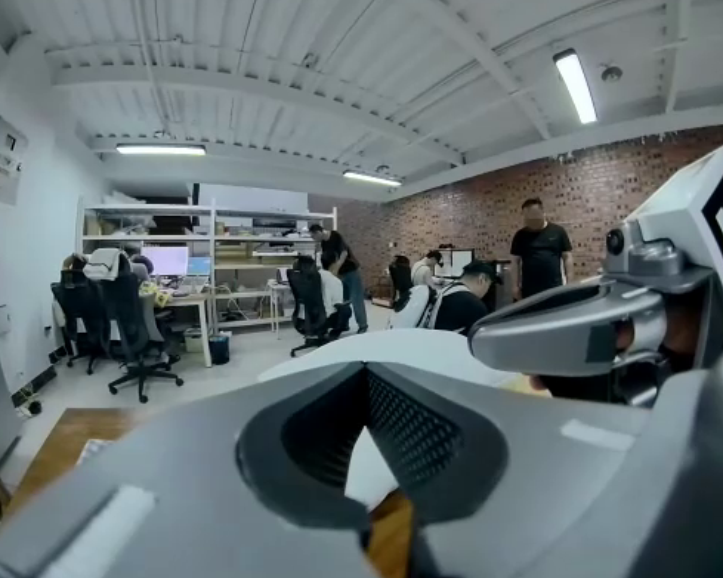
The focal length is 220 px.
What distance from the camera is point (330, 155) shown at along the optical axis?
3.237 meters

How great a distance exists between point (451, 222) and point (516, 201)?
130.7 centimetres

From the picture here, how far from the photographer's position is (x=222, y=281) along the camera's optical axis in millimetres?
2954

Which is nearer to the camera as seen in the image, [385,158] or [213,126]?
[213,126]

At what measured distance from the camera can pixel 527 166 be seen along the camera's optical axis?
9.157 feet

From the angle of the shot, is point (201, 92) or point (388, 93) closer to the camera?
point (201, 92)

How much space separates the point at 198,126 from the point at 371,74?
84.15 inches

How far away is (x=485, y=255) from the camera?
142.63 inches

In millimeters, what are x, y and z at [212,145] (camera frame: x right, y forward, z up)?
(-2127, 2415, 1950)

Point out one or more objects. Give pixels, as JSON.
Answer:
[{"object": "pillow", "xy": [401, 343]}]

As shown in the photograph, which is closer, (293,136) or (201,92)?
(201,92)

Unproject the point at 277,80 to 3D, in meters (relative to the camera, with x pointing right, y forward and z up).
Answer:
(-0.851, 1.572, 2.023)

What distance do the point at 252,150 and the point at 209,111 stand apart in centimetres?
102.3

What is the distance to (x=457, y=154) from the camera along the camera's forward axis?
3.321m

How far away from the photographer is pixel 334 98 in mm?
1962

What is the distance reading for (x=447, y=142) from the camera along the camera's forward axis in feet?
9.845

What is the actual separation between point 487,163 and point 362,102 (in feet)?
8.163

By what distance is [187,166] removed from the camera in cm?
221.0
